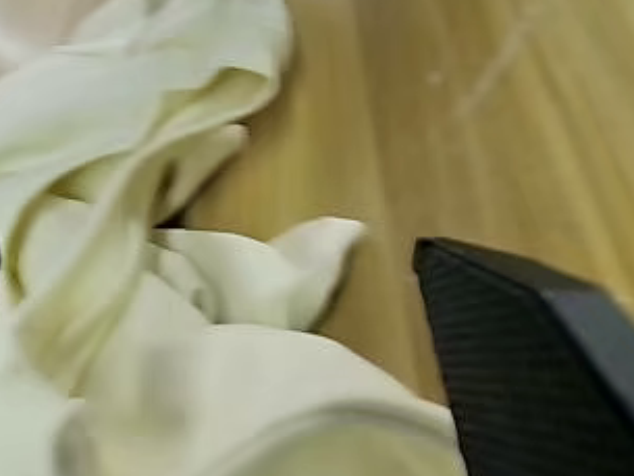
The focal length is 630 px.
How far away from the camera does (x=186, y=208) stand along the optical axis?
0.217m

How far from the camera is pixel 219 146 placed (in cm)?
21.0

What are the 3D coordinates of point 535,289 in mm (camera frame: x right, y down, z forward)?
(23, 5, 74)

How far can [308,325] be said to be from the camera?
0.551 feet

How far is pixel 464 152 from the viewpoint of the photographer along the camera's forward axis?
0.165 m

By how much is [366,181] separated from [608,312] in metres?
0.111

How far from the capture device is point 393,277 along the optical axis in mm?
162

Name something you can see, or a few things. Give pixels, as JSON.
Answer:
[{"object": "bunched T-shirt", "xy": [146, 265]}]

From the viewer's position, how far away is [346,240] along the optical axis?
171 mm

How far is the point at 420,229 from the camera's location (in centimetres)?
16.4

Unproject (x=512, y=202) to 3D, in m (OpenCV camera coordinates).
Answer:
(0.043, -0.008, 0.153)

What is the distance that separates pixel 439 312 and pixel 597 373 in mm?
35

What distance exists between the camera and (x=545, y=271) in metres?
0.083
